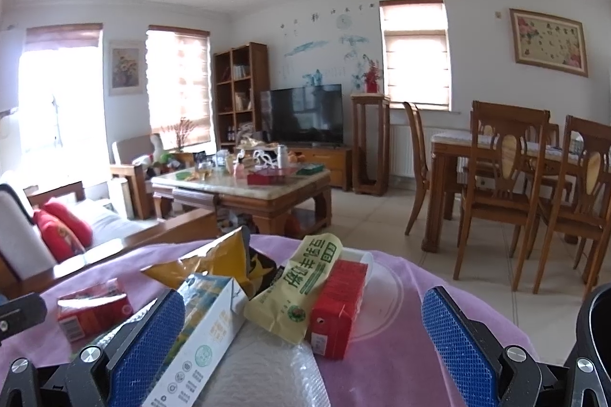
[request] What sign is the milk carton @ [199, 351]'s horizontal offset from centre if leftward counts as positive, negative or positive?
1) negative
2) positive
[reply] 2) positive
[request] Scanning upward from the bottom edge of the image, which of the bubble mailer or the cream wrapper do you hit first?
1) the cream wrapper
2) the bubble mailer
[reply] 2) the bubble mailer
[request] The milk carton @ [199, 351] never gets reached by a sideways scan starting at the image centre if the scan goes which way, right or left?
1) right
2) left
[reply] 1) right
